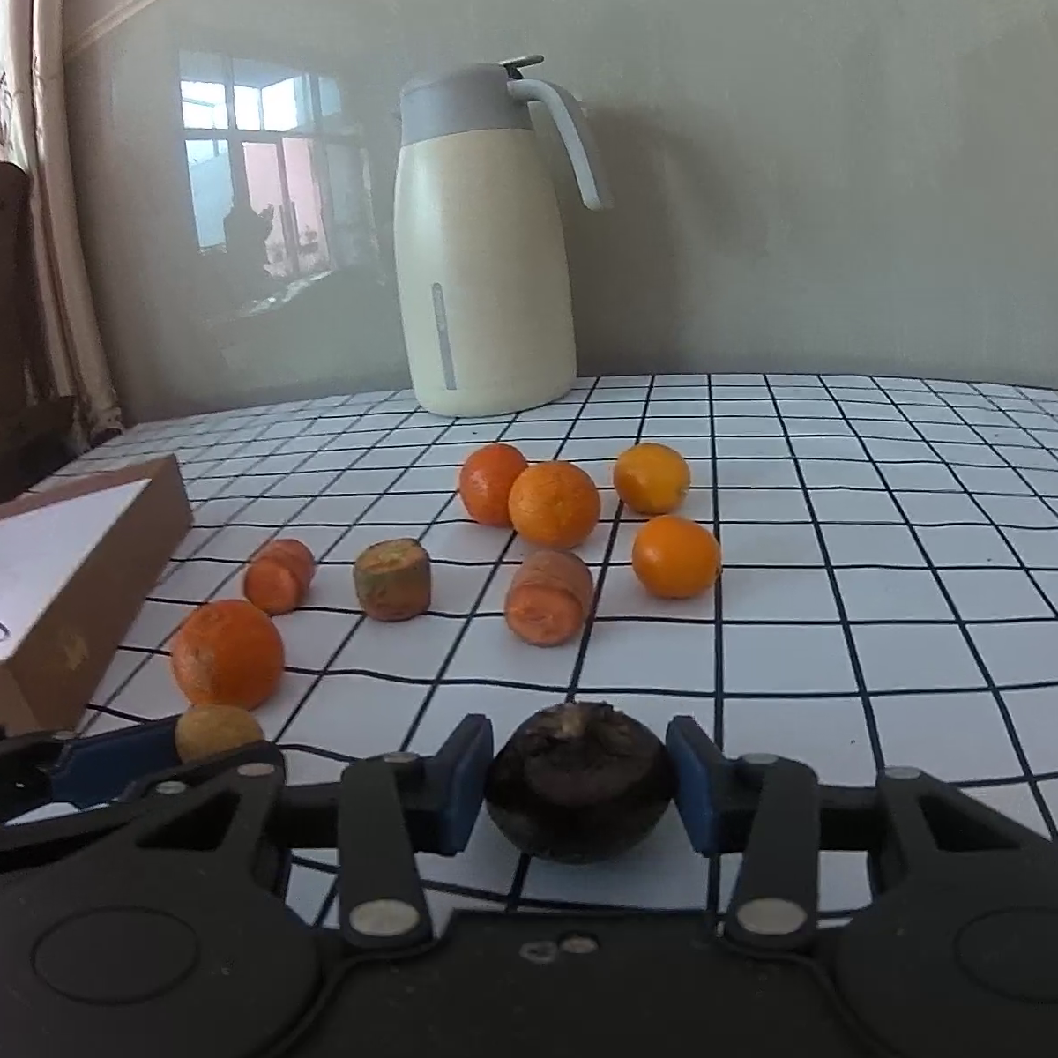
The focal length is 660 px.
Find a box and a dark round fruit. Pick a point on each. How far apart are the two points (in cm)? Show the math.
Box: at (15, 602), depth: about 29.4 cm
Dark round fruit: at (578, 786), depth: about 12.0 cm
Gap in the image plane: about 34.9 cm
Depth gap = 29.4 - 12.0 = 17.4 cm
Distance = sqrt(gap in the image plane^2 + depth gap^2) = sqrt(34.9^2 + 17.4^2) = 39.0 cm
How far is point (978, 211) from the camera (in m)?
0.443
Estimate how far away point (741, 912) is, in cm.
5.7
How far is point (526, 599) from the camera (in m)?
0.226
